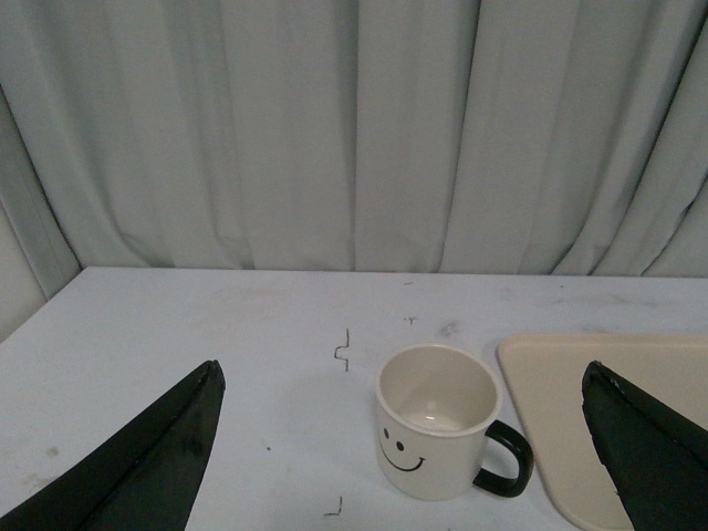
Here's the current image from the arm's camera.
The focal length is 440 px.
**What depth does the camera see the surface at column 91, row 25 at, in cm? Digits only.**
45.4

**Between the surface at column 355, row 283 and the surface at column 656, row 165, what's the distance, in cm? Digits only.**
39.0

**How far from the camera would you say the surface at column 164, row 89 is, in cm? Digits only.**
47.5

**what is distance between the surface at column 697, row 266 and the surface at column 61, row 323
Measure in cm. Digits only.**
84.2

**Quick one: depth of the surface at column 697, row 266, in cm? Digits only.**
60.7

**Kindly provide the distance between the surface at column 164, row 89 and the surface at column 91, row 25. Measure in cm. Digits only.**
9.0

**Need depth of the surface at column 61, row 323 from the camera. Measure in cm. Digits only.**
53.8

